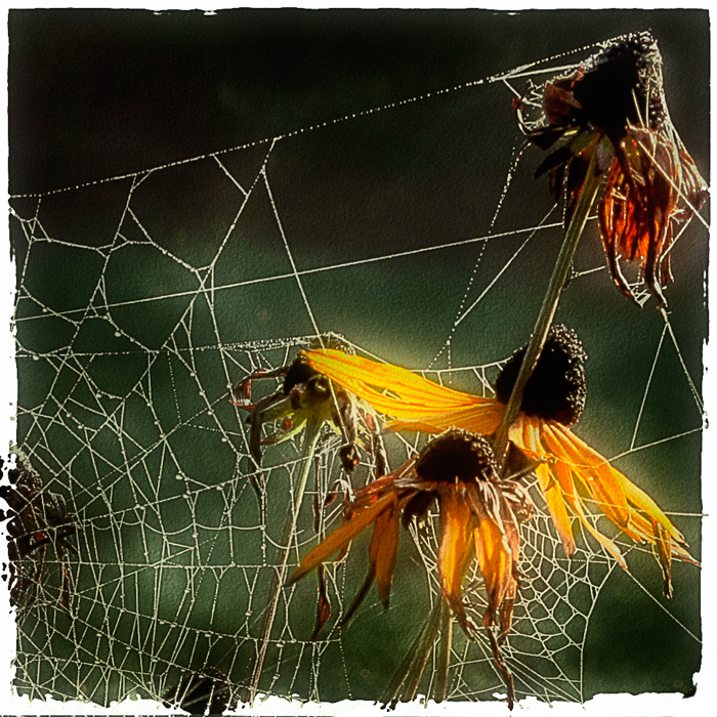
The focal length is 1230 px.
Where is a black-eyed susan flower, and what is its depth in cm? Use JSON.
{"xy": [532, 433], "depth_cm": 23.3}
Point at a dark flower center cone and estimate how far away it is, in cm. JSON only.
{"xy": [550, 379], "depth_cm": 24.0}
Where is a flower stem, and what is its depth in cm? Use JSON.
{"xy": [549, 308], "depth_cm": 24.1}
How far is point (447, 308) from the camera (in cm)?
24.3
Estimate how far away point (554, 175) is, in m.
0.239
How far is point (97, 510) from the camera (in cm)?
24.9
